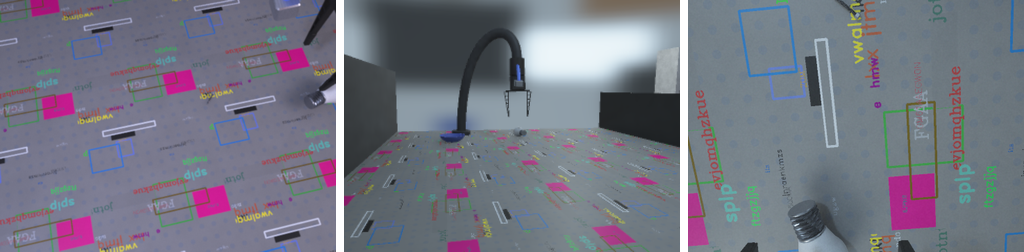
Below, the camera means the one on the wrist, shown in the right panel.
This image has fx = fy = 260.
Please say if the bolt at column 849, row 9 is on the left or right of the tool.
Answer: right
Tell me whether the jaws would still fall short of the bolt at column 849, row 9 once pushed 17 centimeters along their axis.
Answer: nope
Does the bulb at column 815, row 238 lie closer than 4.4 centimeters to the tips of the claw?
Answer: nope
